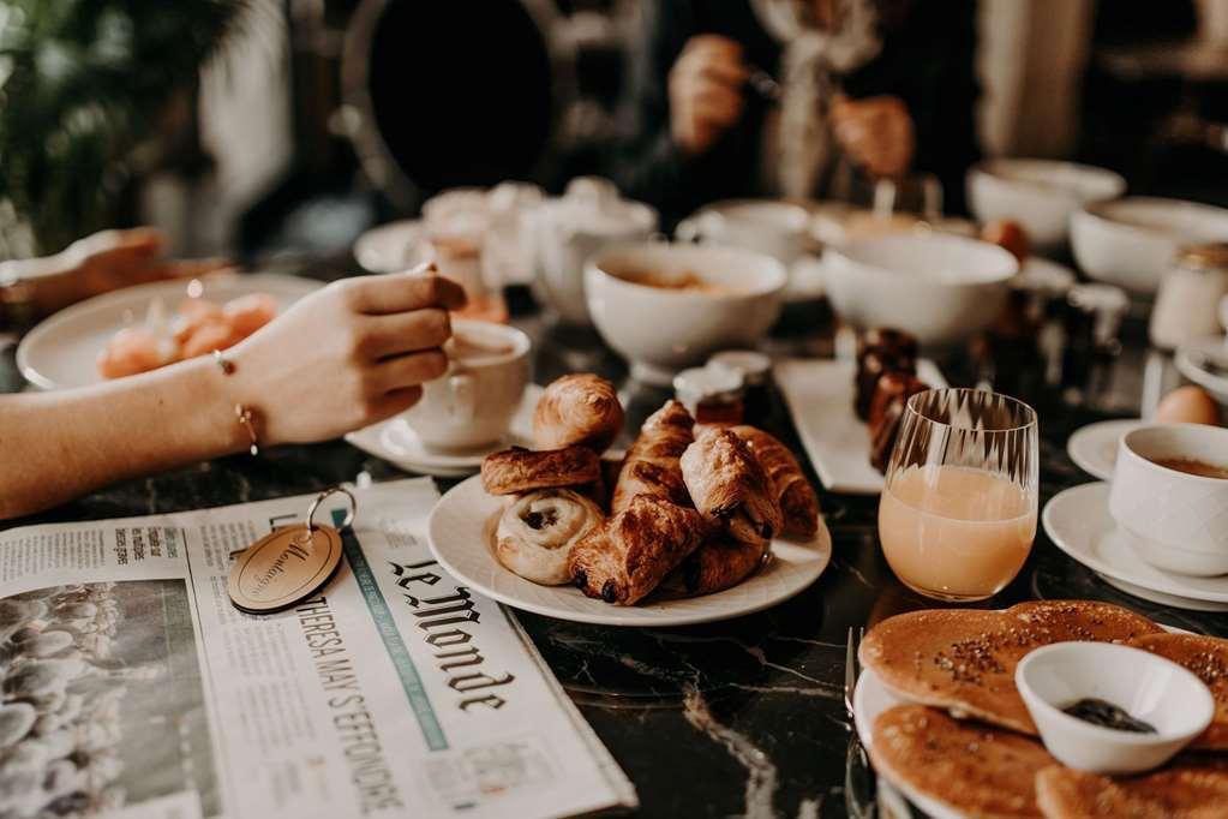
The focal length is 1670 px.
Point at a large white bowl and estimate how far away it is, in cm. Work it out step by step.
Location: (681, 314)
Opposite edges: (589, 311), (779, 296)
Apparent span = √((779 − 589)² + (311 − 296)²) = 191 px
Actual span ≈ 13.3 cm
Depth = focal length × actual span / apparent span = 1670 × 13.3 / 191 = 116.3 cm
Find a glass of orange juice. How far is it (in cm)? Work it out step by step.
Location: (962, 492)
Opposite edges: (945, 598), (976, 389)
Apparent span = √((976 − 945)² + (598 − 389)²) = 211 px
Actual span ≈ 11.1 cm
Depth = focal length × actual span / apparent span = 1670 × 11.1 / 211 = 87.9 cm
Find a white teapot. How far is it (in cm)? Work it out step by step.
Location: (580, 239)
Opposite edges: (539, 298), (616, 187)
Apparent span = √((616 − 539)² + (298 − 187)²) = 135 px
Actual span ≈ 10.4 cm
Depth = focal length × actual span / apparent span = 1670 × 10.4 / 135 = 128.7 cm
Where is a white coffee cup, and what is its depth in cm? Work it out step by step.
Location: (752, 227)
Opposite edges: (680, 222), (809, 233)
Apparent span = √((809 − 680)² + (233 − 222)²) = 129 px
Actual span ≈ 10.6 cm
Depth = focal length × actual span / apparent span = 1670 × 10.6 / 129 = 137.2 cm
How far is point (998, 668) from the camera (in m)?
0.787
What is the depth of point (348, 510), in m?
0.974
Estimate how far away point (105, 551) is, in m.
0.924
